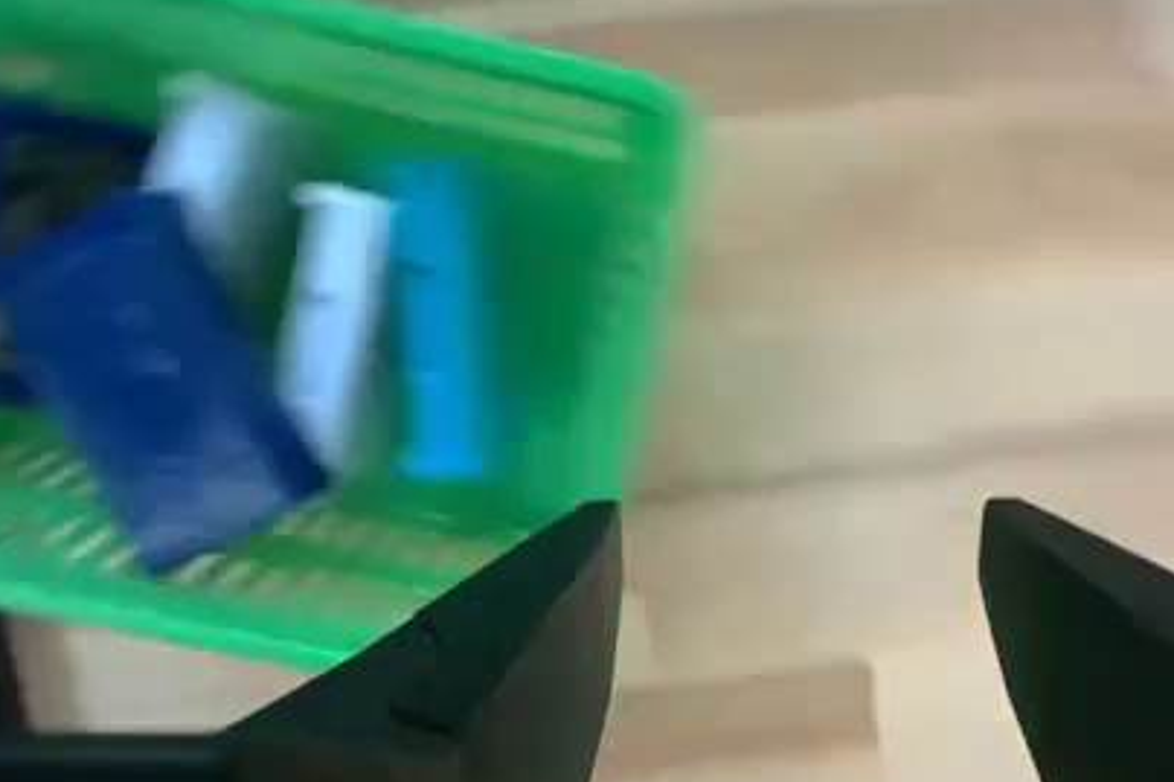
1. Any idea how wide the blue block at pixel (x=143, y=364) is? Use centimetres.
3 cm.
2. Let me know the depth of the blue block at pixel (x=143, y=364). Use centimetres.
16 cm.
3. Quick question, how long is the blue block at pixel (x=143, y=364)? Use centimetres.
6 cm.
